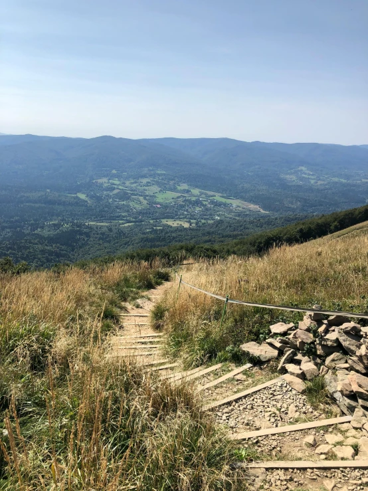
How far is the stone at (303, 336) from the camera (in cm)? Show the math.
Edges: (292, 333), (314, 339)
Actual size ≈ 33.3 cm
Apparent size = √((314 − 292)² + (339 − 333)²) = 23 px
Focal length ≈ 300 px
Distance = focal length × actual size / apparent size = 300 × 33.3 / 23 = 434.3 cm
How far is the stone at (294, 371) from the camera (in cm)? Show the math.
Edges: (284, 366), (304, 374)
Actual size ≈ 27.2 cm
Apparent size = √((304 − 284)² + (374 − 366)²) = 22 px
Distance = focal length × actual size / apparent size = 300 × 27.2 / 22 = 370.9 cm
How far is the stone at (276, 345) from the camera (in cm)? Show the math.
Edges: (267, 338), (289, 349)
Actual size ≈ 35.4 cm
Apparent size = √((289 − 267)² + (349 − 338)²) = 25 px
Distance = focal length × actual size / apparent size = 300 × 35.4 / 25 = 424.8 cm
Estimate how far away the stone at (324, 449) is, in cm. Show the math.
Edges: (315, 449), (331, 448)
Actual size ≈ 14.8 cm
Apparent size = √((331 − 315)² + (449 − 448)²) = 16 px
Distance = focal length × actual size / apparent size = 300 × 14.8 / 16 = 277.5 cm
